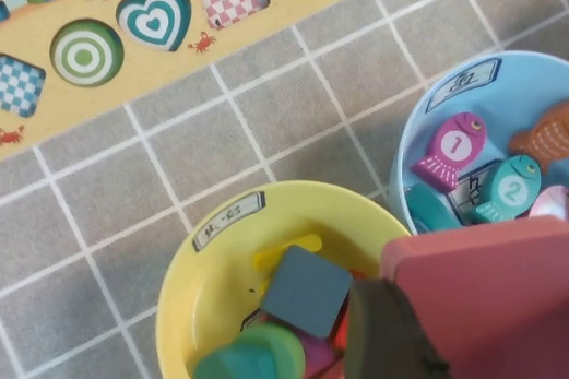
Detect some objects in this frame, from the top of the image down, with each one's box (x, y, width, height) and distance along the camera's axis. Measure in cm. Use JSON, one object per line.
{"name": "pink fish toy", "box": [411, 112, 76, 81], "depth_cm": 32.4}
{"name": "teal fish toy", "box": [473, 155, 69, 68], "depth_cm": 32.1}
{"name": "teal fish toy", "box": [405, 182, 57, 52], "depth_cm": 31.0}
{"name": "dark gray square block", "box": [261, 246, 92, 93], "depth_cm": 28.4}

